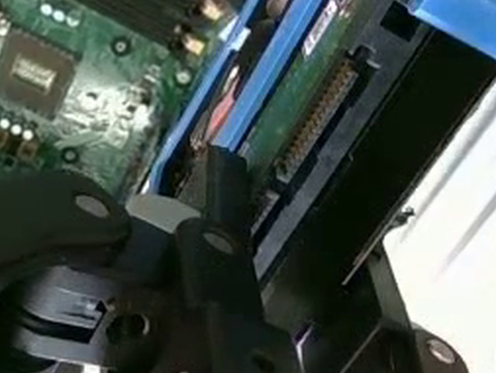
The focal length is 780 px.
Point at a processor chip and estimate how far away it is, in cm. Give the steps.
Position in the image: (34, 75)
Edges: (0, 57), (67, 90)
Span in pixels = √((67 − 0)² + (90 − 57)²) = 75 px
Actual span ≈ 4.1 cm
Depth = focal length × actual span / span in pixels = 780 × 4.1 / 75 = 42.6 cm
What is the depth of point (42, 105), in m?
0.45
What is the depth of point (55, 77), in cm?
44.4
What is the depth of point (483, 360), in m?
0.57
